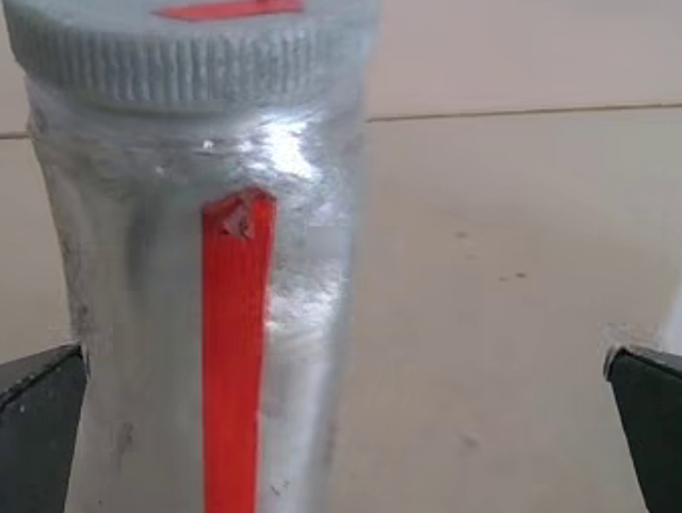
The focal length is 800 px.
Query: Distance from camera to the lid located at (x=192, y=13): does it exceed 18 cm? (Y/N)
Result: N
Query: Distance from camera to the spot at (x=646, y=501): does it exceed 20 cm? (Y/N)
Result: N
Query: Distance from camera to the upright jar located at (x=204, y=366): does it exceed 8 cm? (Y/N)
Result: Y
